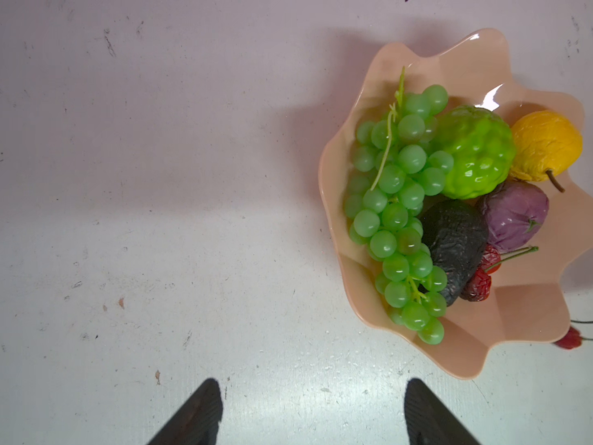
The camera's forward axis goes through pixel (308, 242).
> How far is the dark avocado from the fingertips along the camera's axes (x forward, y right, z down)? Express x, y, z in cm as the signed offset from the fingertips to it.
(12.6, 11.5, -6.5)
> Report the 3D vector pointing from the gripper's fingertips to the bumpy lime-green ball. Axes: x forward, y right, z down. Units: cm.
(10.8, 12.2, -12.4)
